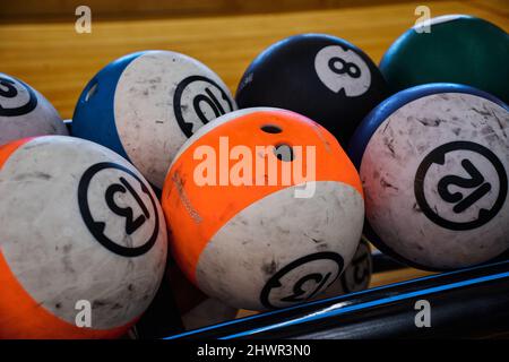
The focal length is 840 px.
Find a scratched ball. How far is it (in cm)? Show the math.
Pixel: (264, 209)
Endpoints: (234, 112), (291, 304)
Span in the image = sqrt((291 - 234)**2 + (304 - 112)**2) = 200 px
Actual span ~ 21.3 cm
Depth = focal length * actual span / span in the image = 840 * 21.3 / 200 = 89.5 cm
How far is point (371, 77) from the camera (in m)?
1.103
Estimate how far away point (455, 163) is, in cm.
93.2
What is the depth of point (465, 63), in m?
1.140
